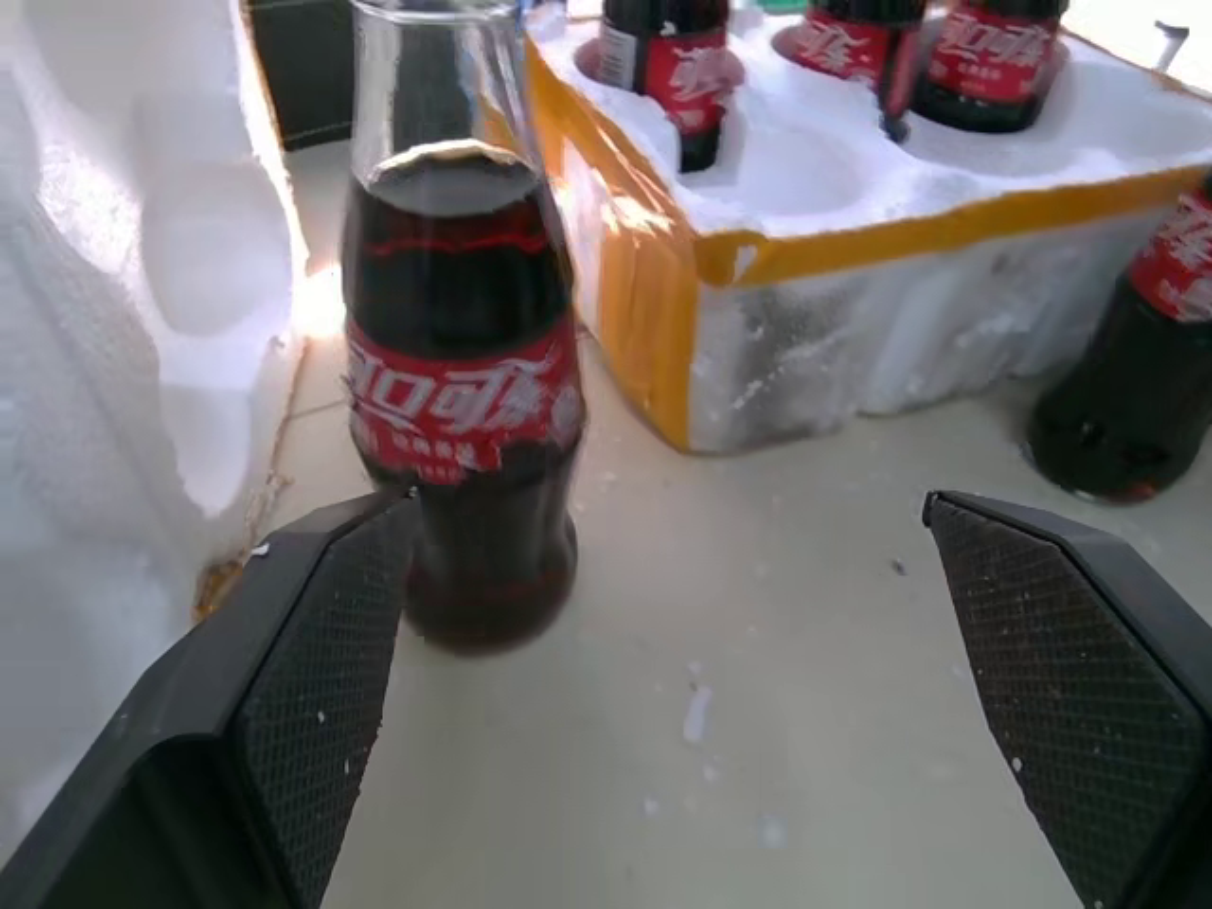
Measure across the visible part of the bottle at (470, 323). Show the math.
Real span: about 5.0 cm
Edge pixels: (347, 329), (570, 319)
Span in pixels = sqrt((570 - 347)^2 + (329 - 319)^2) = 223 px
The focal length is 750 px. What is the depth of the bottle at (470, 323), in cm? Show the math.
Depth = focal length * real span / span in pixels = 750 * 5.0 / 223 = 16.8 cm
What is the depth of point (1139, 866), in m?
0.063
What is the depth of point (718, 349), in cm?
24.0
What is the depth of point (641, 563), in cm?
25.5
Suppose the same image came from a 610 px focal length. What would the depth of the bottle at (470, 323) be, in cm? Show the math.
Depth = focal length * real span / span in pixels = 610 * 5.0 / 223 = 13.7 cm
